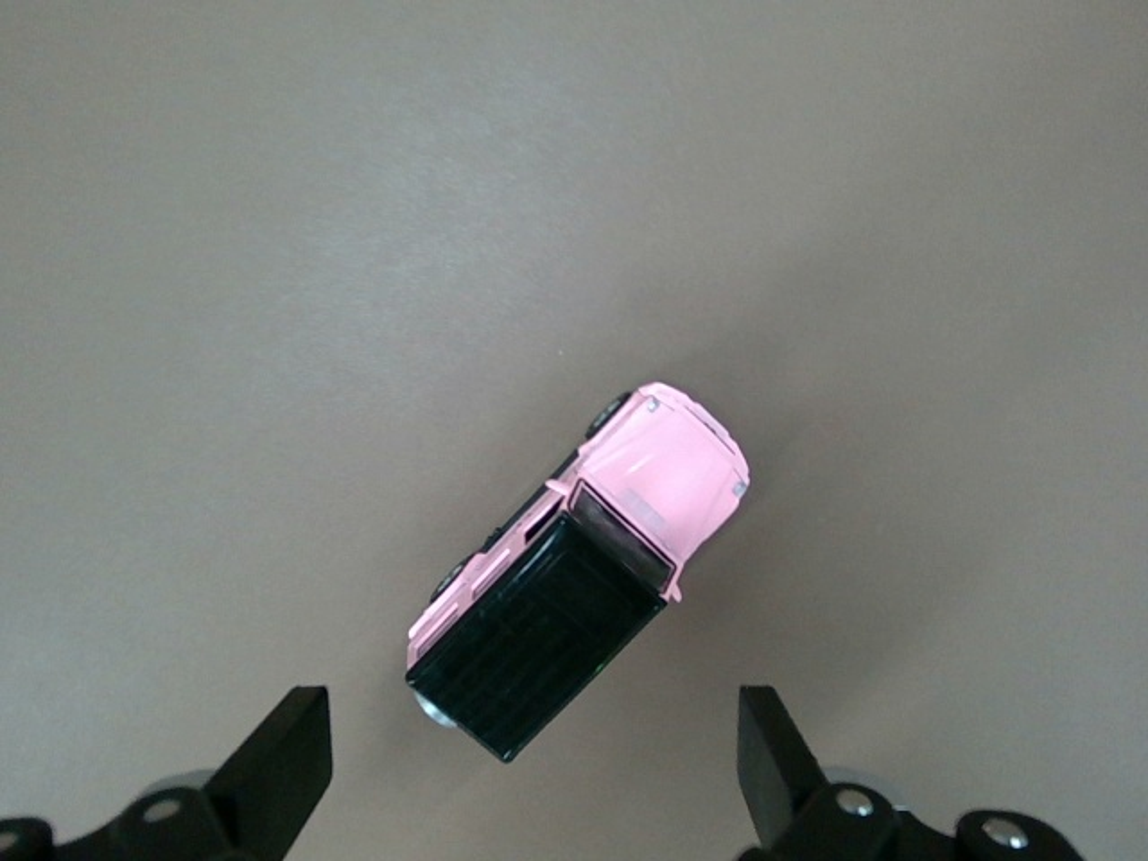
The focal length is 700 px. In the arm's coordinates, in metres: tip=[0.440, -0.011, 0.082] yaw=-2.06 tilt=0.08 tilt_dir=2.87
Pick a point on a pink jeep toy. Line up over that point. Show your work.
Pink jeep toy: pixel (574, 574)
Going straight down, the gripper lands at: (541, 630)
Gap right in the picture ≈ 0.010 m
Gap up in the picture ≈ 0.015 m
Picture right, in the arm's axes = (cos(yaw), sin(yaw)) = (cos(-2.06), sin(-2.06)) = (-0.470, -0.883)
Picture up, in the arm's axes = (-sin(yaw), cos(yaw)) = (0.883, -0.470)
Move = gap right × picture right + gap up × picture up = 0.010 × (-0.470, -0.883) + 0.015 × (0.883, -0.470) = (0.009, -0.016) m
Goal = tip + move = (0.440, -0.011) + (0.009, -0.016) = (0.449, -0.027) m
Distance to move = √(0.009² + (-0.016)²) = 0.018 m
Already lined up (within 0.02 m)? 0.018 < 0.02, so yes
